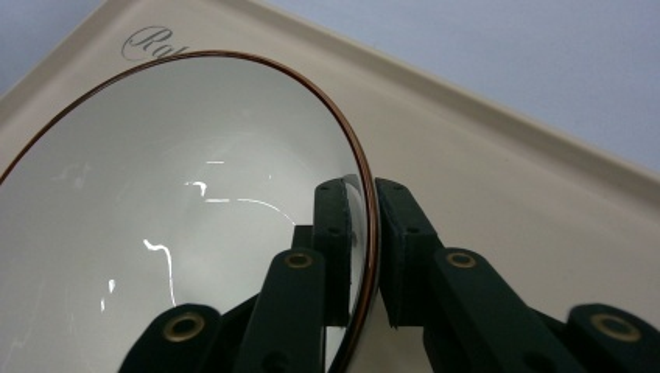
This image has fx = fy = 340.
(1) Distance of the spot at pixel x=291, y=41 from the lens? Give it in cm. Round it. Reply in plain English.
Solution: Estimated at 18 cm.
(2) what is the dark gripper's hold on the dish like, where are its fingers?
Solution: one finger is inside the rim and the other is just outside it.
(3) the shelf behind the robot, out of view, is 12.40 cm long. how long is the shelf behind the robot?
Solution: it's 12.40 cm long.
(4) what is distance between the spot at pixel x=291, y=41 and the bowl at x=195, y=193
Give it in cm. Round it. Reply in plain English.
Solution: Straight line: 10 cm.
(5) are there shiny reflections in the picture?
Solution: yes, there are
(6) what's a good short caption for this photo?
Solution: gripper grasping a dish's rim
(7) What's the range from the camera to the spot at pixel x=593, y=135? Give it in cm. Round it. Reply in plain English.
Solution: Roughly 13 cm.
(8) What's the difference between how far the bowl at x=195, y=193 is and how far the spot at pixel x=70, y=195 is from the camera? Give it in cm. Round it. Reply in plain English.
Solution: About 3 cm further away.
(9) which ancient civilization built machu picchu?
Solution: the inca built machu picchu.
